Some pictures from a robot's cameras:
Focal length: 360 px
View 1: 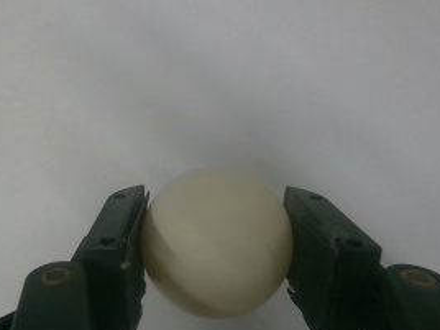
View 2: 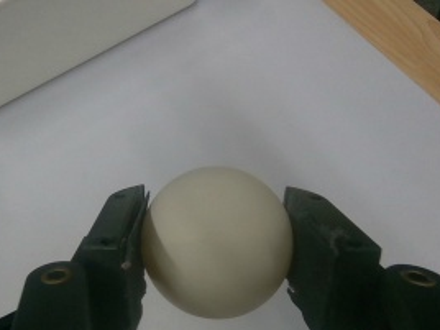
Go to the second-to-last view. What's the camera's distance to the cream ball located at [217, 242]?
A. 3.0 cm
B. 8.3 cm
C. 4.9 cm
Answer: B
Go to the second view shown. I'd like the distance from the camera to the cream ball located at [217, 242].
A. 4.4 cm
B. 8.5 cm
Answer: B
